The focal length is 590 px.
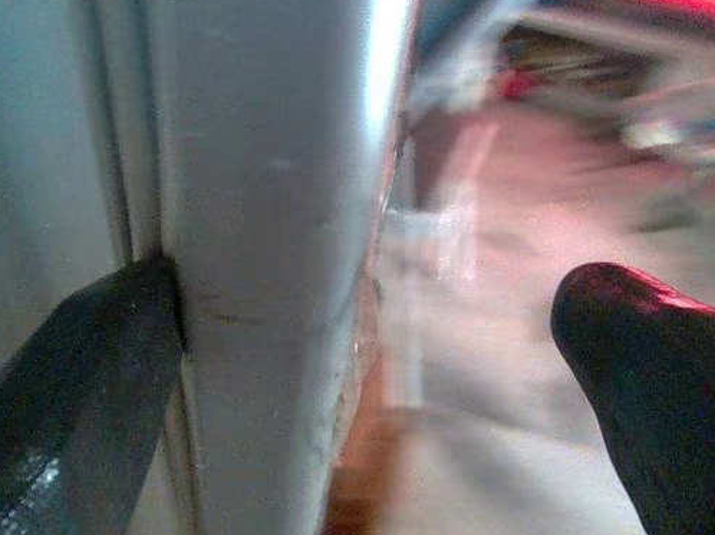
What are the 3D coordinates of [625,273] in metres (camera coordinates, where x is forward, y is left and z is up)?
(0.088, -0.040, -0.001)

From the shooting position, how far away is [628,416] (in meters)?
0.081

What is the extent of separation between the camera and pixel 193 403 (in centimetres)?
10.4

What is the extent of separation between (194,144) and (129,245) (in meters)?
0.035

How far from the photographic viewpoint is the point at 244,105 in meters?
0.068

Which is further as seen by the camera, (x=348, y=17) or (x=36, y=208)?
(x=36, y=208)

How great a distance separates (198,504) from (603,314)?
0.094 meters

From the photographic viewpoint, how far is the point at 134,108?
0.252 feet

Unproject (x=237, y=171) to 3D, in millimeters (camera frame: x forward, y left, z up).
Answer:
(73, 15, 12)

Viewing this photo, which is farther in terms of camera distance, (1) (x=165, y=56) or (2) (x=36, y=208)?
(2) (x=36, y=208)

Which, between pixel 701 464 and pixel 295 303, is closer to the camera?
pixel 701 464

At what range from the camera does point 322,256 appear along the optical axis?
3.25 inches

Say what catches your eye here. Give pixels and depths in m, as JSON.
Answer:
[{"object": "tall grey metal fridge door", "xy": [264, 201], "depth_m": 0.076}]

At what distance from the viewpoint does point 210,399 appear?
0.103 meters

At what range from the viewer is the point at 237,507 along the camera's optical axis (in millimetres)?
128

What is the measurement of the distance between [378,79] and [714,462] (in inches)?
2.26

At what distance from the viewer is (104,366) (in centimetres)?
6.6
